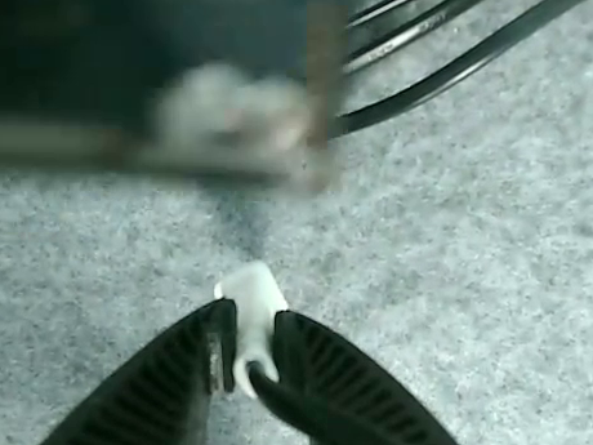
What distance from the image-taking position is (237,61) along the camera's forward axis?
0.527 ft

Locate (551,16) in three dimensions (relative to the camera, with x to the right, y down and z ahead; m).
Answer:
(0.070, -0.057, 0.160)

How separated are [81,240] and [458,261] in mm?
112

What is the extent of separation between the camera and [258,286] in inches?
6.70

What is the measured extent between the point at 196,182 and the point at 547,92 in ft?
0.340

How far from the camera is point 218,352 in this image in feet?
0.387

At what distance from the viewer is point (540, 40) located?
0.162 meters

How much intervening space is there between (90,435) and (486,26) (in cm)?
14.0

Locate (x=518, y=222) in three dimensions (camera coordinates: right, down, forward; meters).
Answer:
(0.067, 0.000, 0.174)

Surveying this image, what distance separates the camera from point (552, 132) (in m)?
0.168

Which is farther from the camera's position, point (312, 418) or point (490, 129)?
point (490, 129)

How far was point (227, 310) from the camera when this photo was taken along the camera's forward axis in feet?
0.425

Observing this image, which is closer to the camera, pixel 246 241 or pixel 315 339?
pixel 315 339

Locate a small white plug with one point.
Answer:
(253, 288)

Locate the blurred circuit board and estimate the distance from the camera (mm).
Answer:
[132,30], 158 mm

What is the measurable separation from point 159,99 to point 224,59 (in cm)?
2.2

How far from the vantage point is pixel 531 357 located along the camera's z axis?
0.184 metres

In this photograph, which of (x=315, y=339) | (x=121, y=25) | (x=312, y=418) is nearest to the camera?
(x=312, y=418)

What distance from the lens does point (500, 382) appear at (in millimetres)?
186
